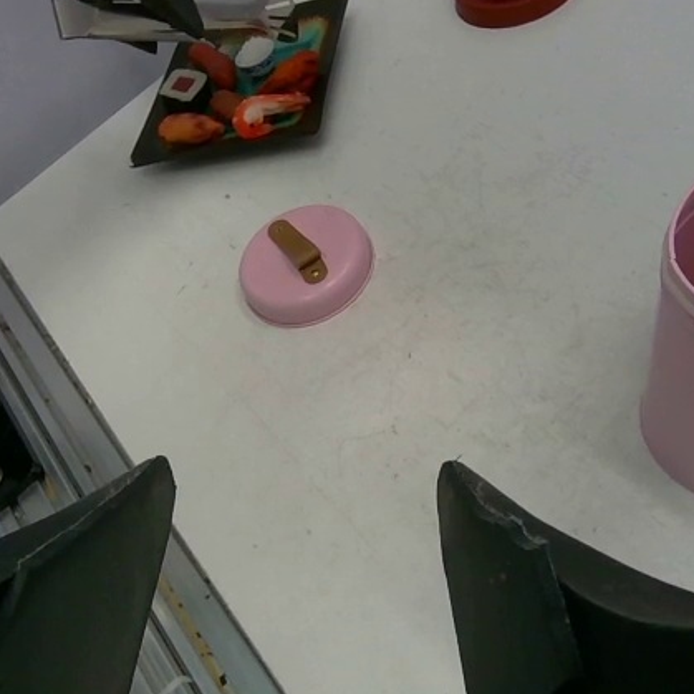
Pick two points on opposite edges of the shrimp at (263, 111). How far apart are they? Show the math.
Real size ~ 5.6 cm
Endpoints: (238, 131), (287, 94)
Size in the image = sqrt((287 - 238)**2 + (131 - 94)**2) = 61 px
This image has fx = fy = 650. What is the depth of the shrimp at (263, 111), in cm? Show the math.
Depth = focal length * real size / size in the image = 650 * 5.6 / 61 = 59.7 cm
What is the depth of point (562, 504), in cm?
37.4
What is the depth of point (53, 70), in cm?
73.2
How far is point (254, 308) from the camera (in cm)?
52.1
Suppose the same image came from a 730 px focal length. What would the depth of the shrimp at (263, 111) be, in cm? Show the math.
Depth = focal length * real size / size in the image = 730 * 5.6 / 61 = 67.0 cm
